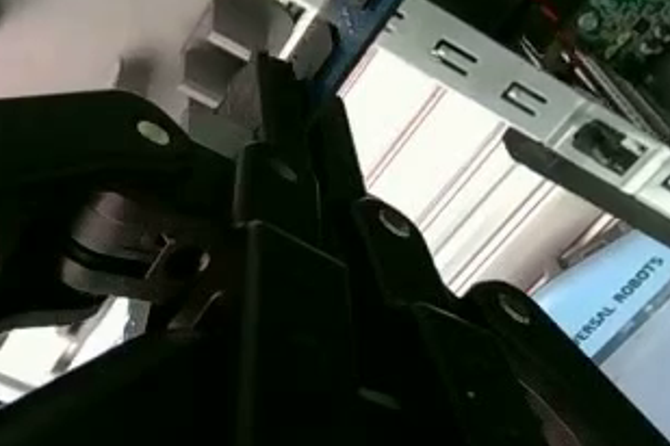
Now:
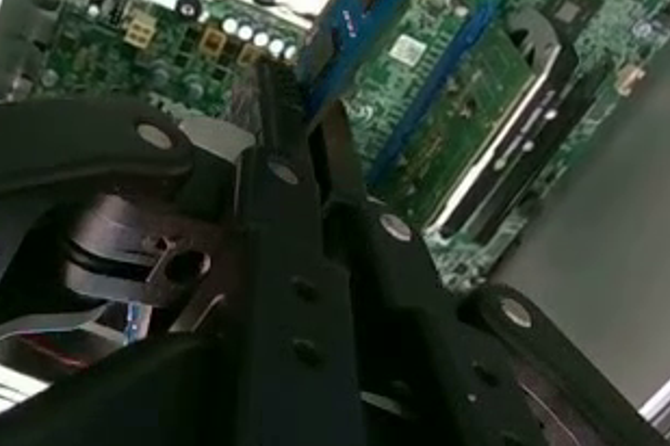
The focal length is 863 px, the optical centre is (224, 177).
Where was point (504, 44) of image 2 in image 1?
out of view
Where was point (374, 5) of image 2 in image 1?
moved
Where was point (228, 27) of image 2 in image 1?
out of view
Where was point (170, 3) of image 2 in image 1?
out of view
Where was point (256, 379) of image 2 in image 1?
on the gripper
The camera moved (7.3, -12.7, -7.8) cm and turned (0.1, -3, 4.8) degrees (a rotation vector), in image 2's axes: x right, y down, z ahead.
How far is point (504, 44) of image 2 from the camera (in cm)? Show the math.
Same point in image 1: out of view, so can't triangulate
Estimated depth ≈ 33.0 cm
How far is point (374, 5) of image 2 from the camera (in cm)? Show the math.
Same point in image 1: it moved, so can't triangulate
Estimated depth ≈ 15.4 cm
